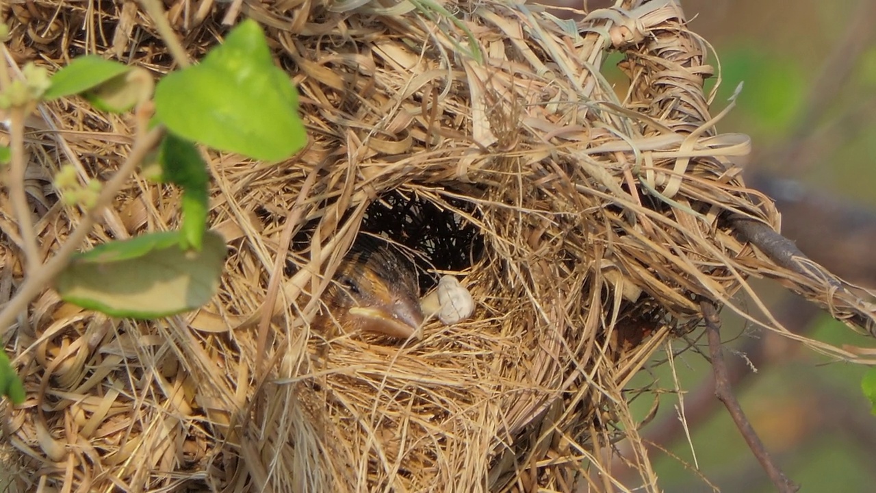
**Question:** does the surface at (699, 170) exceed 10 centimetres in distance from the camera
**Answer:** yes

**Question:** does the bird exceed 20 centimetres in distance from the camera
**Answer:** yes

**Question:** does the surface at (634, 22) exceed 20 centimetres in distance from the camera
**Answer:** yes

